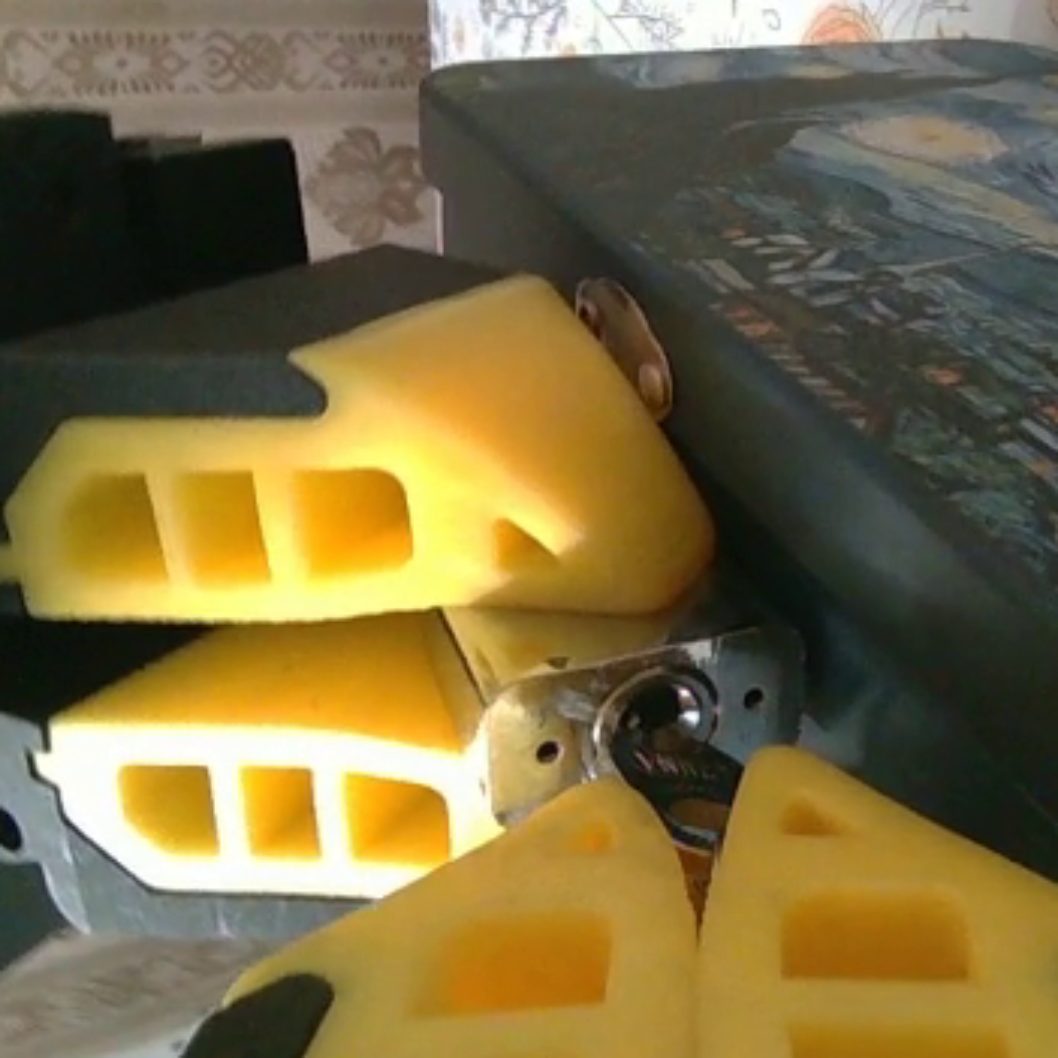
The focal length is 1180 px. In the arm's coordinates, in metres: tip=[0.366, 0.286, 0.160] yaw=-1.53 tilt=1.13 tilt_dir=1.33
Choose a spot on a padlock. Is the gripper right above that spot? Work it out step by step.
Padlock: pixel (619, 724)
Where the gripper would land: (864, 778)
Error right in the image ≈ -0.012 m
Error up in the image ≈ 0.004 m
Image right, in the arm's axes = (cos(yaw), sin(yaw)) = (cos(-1.53), sin(-1.53)) = (0.041, -0.999)
Image up, in the arm's axes = (-sin(yaw), cos(yaw)) = (0.999, 0.041)
Move = error right × image right + error up × image up = -0.012 × (0.041, -0.999) + 0.004 × (0.999, 0.041) = (0.004, 0.012) m
Goal = tip + move = (0.366, 0.286) + (0.004, 0.012) = (0.370, 0.298) m
Distance to move = √(0.004² + 0.012²) = 0.013 m
Lined up (within 0.02 m)? 0.013 < 0.02, so yes
